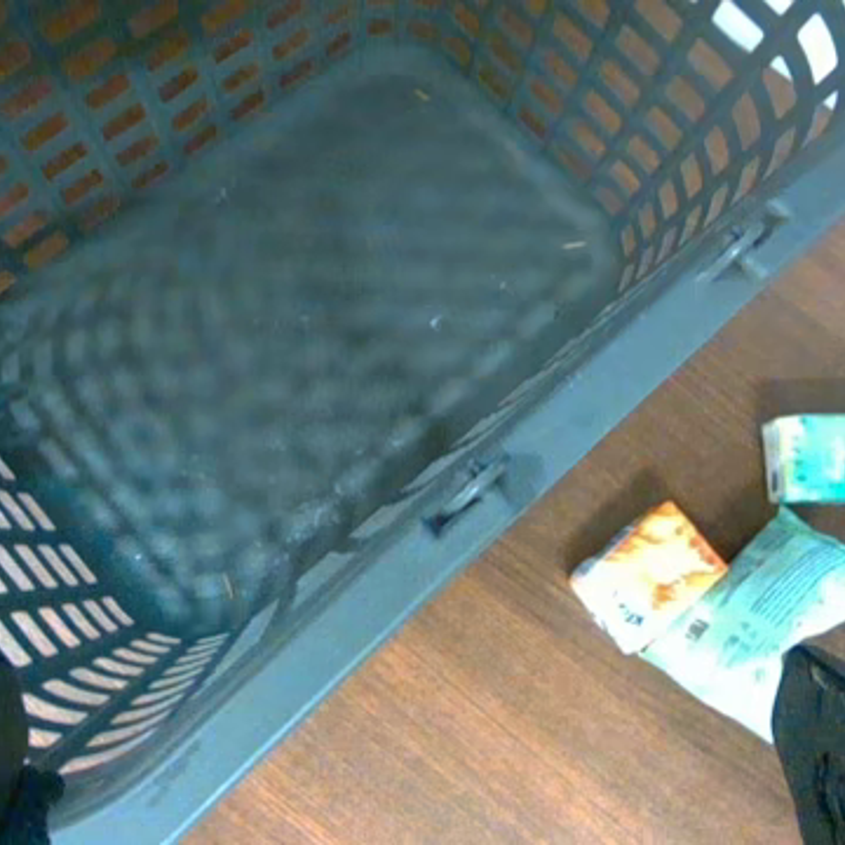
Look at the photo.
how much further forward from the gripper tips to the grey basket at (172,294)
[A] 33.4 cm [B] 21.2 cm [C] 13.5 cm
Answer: [A]
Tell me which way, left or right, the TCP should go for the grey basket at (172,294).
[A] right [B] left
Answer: [B]
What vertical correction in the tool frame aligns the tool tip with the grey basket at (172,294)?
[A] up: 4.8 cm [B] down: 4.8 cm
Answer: [B]
